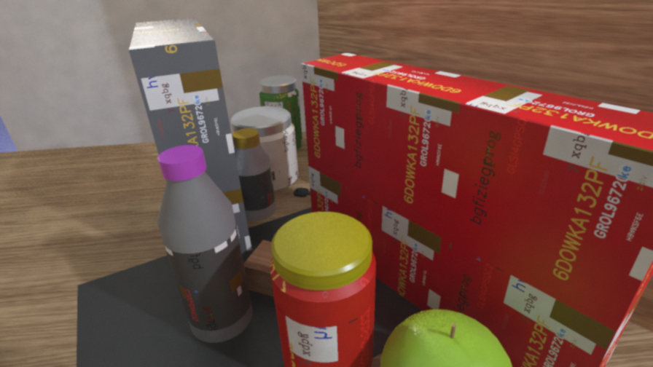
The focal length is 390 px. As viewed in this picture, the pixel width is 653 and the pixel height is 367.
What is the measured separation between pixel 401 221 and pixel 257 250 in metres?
0.147

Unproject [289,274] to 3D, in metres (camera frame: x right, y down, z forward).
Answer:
(-0.022, 0.054, 0.230)

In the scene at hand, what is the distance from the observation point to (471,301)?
29.6 cm

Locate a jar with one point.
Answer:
(324, 290)

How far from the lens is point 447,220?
0.286 metres

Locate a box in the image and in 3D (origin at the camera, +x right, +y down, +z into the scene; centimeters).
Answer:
[189, 101], at (-11.3, -6.7, 31.8)

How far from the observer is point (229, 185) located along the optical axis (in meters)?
0.366

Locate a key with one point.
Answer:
(302, 192)

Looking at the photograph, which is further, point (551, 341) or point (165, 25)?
point (165, 25)

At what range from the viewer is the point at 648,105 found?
26.2cm

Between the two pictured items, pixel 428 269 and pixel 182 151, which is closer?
pixel 182 151

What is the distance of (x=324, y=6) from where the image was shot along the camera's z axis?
0.412m

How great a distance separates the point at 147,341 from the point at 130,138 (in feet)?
2.420

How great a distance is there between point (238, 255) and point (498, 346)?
0.195 m

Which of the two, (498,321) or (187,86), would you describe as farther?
(187,86)

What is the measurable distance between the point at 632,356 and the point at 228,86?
2.762ft

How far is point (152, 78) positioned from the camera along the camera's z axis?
300 mm

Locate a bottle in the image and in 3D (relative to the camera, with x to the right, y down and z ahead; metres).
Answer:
(202, 247), at (-0.089, 0.046, 0.278)

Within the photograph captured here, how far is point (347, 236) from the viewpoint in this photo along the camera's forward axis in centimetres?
25.0

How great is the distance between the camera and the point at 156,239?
1.488 feet

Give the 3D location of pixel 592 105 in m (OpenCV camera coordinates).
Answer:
(0.158, -0.047, 0.230)
